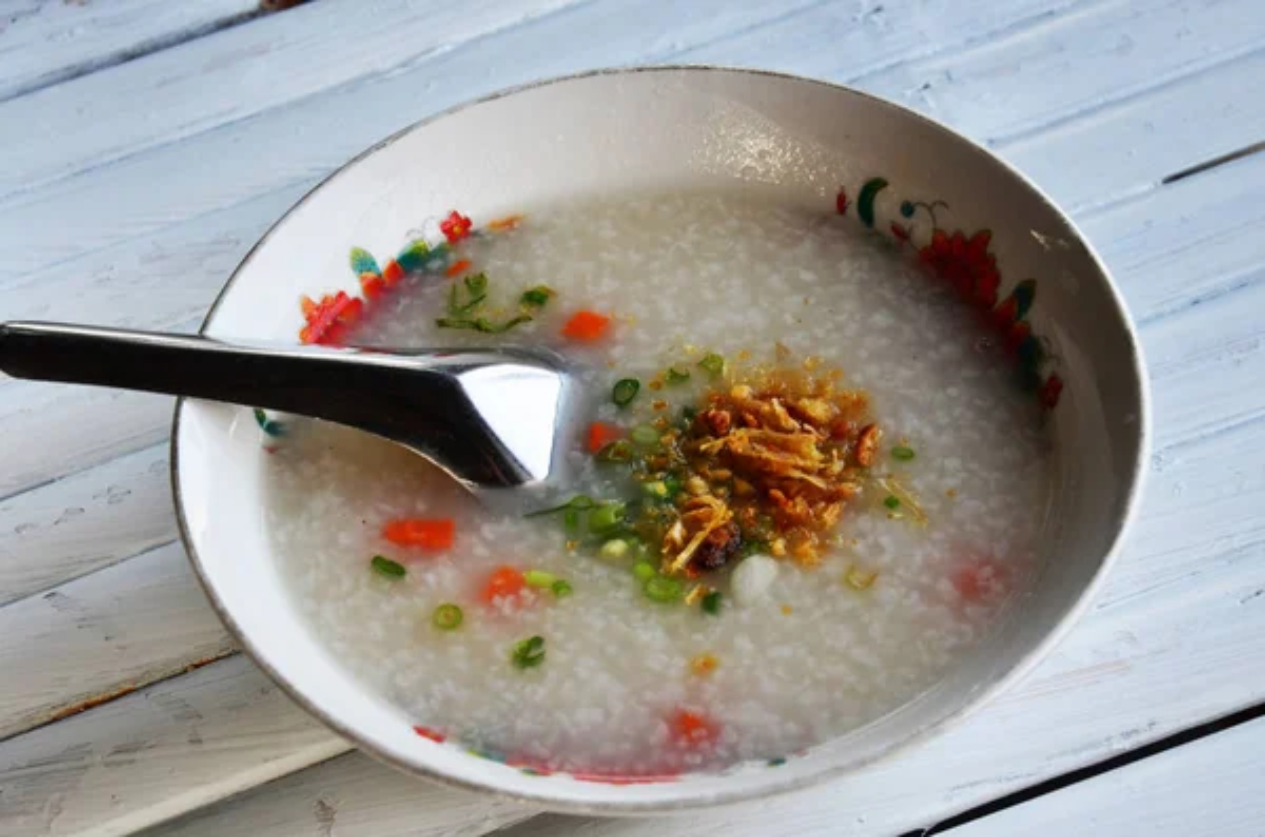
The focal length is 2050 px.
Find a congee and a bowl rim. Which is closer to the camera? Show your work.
Congee: at (688, 492), depth ≈ 40.0 cm
Bowl rim: at (827, 772), depth ≈ 34.0 cm
Comparison: 34.0 < 40.0
Closer: bowl rim
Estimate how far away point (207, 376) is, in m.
0.386
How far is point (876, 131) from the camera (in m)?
0.438
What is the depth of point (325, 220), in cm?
43.1
